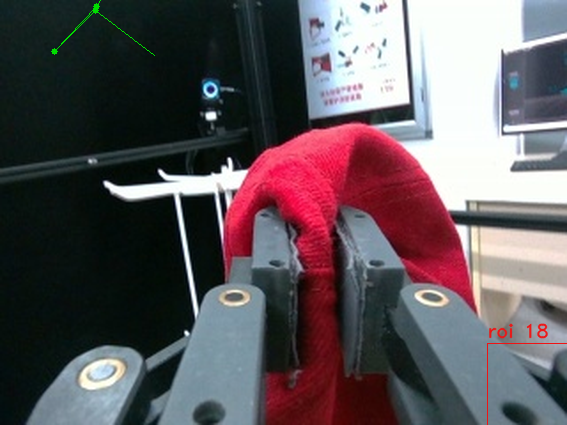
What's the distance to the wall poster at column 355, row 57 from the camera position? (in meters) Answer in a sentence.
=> Its depth is about 1.54m.
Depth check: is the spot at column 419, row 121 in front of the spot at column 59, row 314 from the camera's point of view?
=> No
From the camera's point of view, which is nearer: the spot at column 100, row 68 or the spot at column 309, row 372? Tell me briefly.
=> The spot at column 309, row 372.
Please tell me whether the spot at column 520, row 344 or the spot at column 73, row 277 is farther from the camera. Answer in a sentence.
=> I think the spot at column 520, row 344.
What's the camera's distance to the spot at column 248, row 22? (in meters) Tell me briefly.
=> Close to 1.59m.
